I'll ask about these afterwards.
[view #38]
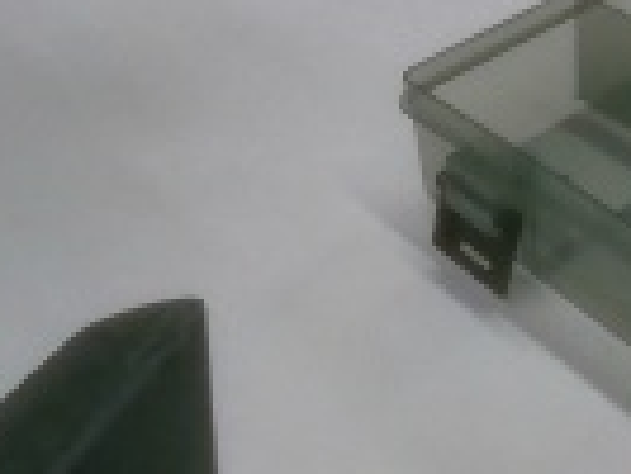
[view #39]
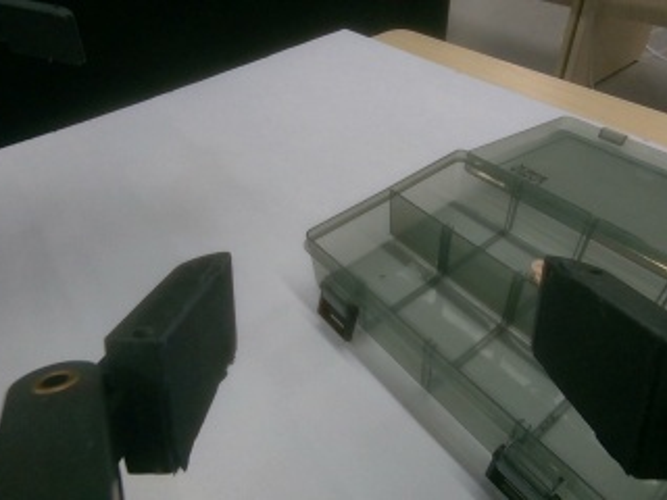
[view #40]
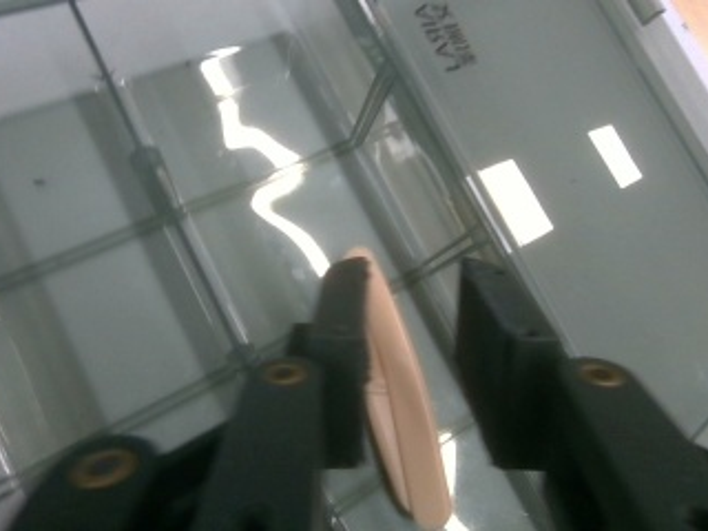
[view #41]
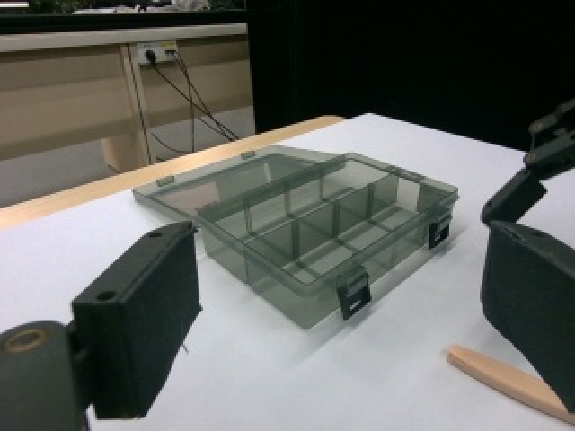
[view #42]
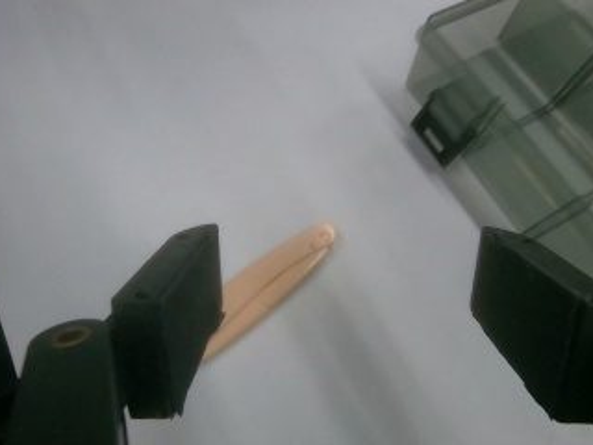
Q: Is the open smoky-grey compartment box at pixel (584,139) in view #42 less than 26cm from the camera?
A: yes
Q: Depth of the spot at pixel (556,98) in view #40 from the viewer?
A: Looks like 17.9cm.
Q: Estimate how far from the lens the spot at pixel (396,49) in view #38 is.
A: 36.5cm or so.
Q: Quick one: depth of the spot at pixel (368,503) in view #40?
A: It's 13.6cm away.
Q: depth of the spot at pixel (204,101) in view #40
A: Looks like 15.3cm.
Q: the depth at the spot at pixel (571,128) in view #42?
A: I'd estimate 19.7cm.
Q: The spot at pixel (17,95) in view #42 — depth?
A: I'd estimate 20.0cm.
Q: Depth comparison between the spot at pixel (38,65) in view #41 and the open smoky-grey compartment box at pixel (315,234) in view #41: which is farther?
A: I think the spot at pixel (38,65) in view #41.
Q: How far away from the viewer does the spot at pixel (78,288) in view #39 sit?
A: Estimated at 29.9cm.
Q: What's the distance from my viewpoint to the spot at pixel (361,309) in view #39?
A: Depth: 23.3cm.
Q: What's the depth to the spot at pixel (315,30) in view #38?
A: The spot at pixel (315,30) in view #38 sits about 38.2cm away.
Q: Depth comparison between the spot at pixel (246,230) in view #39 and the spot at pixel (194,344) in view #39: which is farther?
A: It would be the spot at pixel (246,230) in view #39.
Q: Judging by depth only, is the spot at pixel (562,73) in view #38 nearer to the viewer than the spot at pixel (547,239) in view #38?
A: no
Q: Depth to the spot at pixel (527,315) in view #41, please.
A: 8.2cm.
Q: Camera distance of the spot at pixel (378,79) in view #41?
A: Maybe 112.4cm.
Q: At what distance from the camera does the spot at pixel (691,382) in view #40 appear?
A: Depth: 16.5cm.
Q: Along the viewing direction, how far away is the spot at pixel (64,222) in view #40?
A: Roughly 13.6cm.
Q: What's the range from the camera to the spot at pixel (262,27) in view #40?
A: It's roughly 16.3cm from the lens.
